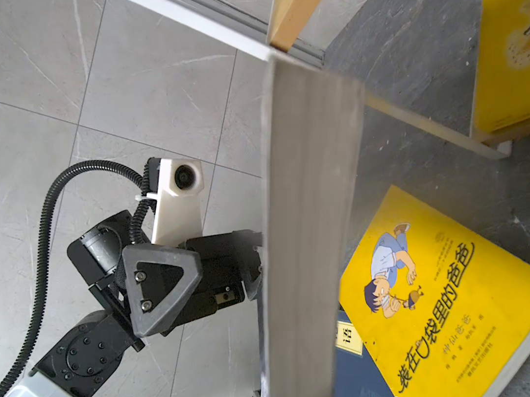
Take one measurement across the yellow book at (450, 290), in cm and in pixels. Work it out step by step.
Real size ≈ 14.2 cm
Edges: (391, 389), (482, 237)
Apparent size = √((482 − 391)² + (389 − 237)²) = 177 px
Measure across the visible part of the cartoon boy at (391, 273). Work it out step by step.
Real size ≈ 9.1 cm
Edges: (385, 316), (398, 225)
Apparent size = √((398 − 385)² + (316 − 225)²) = 92 px
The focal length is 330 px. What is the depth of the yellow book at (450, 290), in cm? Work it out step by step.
Distance = focal length × real size ÷ apparent size = 330 × 14.2 ÷ 177 = 26.5 cm
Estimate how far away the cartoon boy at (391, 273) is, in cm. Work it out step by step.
Distance = focal length × real size ÷ apparent size = 330 × 9.1 ÷ 92 = 32.6 cm
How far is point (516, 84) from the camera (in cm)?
21.4
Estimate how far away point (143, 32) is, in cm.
65.1
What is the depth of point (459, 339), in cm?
24.7
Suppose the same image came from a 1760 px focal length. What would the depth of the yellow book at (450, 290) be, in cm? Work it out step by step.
Distance = focal length × real size ÷ apparent size = 1760 × 14.2 ÷ 177 = 141.2 cm
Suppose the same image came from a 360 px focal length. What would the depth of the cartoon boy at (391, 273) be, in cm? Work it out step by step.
Distance = focal length × real size ÷ apparent size = 360 × 9.1 ÷ 92 = 35.6 cm
